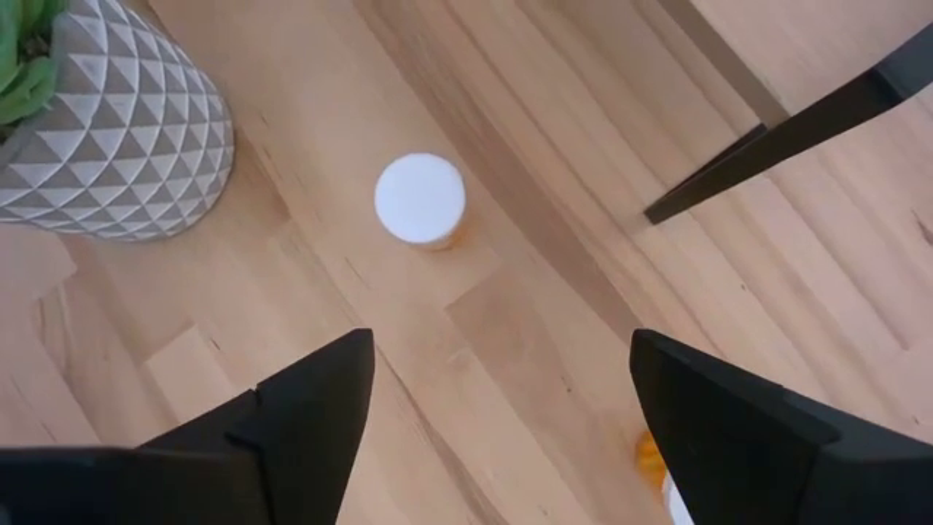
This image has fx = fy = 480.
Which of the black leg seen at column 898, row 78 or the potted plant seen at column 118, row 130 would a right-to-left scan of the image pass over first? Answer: The black leg
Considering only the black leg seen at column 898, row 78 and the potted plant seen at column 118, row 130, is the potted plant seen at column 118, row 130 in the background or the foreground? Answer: The background
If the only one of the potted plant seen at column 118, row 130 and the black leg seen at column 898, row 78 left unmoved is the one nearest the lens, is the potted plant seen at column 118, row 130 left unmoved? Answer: No
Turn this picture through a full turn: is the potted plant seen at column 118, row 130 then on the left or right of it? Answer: Left
